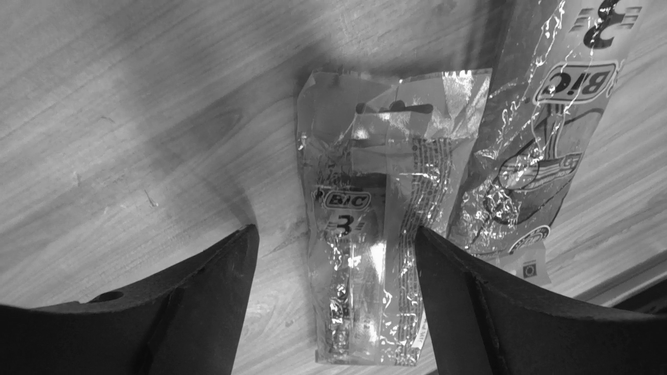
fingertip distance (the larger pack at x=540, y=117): 94 mm.
